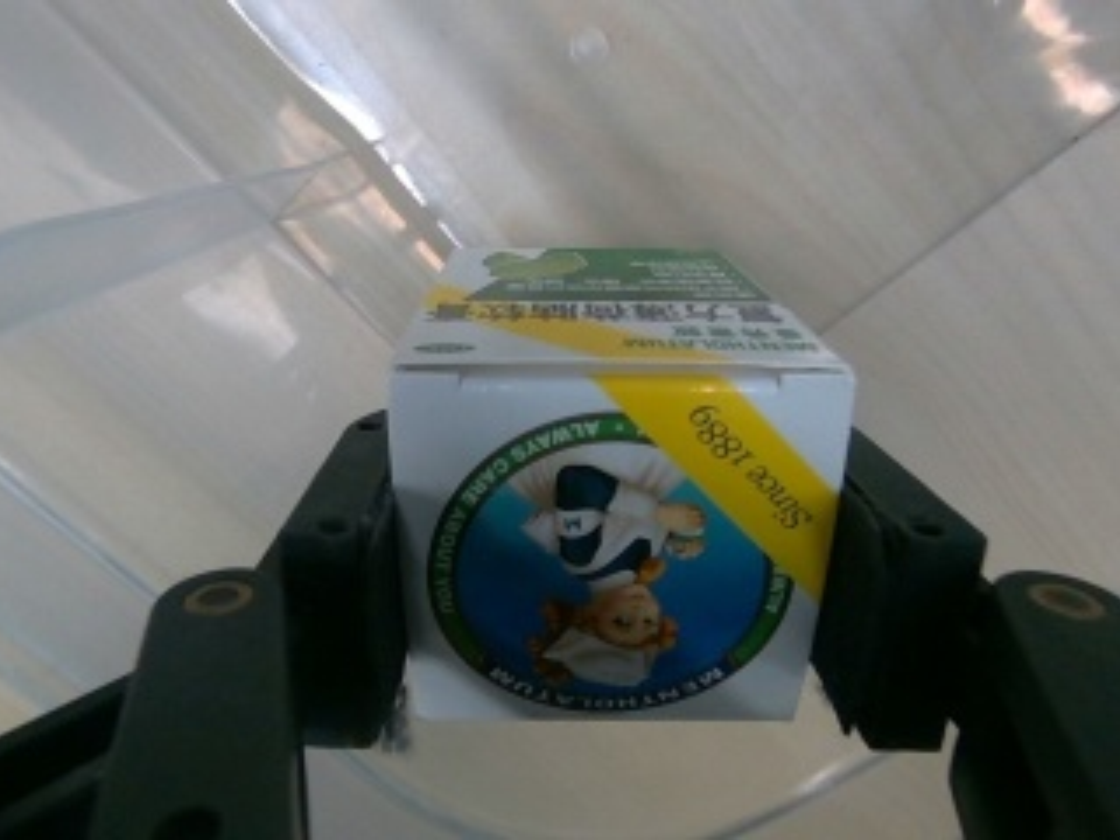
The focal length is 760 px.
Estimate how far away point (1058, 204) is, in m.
0.144
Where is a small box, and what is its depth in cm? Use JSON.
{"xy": [621, 404], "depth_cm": 7.0}
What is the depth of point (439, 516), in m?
0.075
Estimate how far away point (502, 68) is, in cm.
14.0
